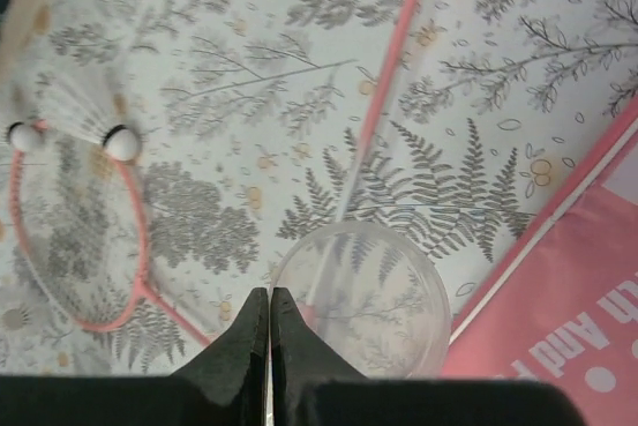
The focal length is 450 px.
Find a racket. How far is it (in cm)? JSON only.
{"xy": [82, 237], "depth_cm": 45.9}
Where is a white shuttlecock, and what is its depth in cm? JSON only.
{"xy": [77, 107], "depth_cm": 36.4}
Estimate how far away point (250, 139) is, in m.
0.325
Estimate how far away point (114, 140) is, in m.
0.373
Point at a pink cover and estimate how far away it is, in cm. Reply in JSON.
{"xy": [552, 319], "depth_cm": 21.9}
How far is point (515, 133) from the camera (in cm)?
23.1
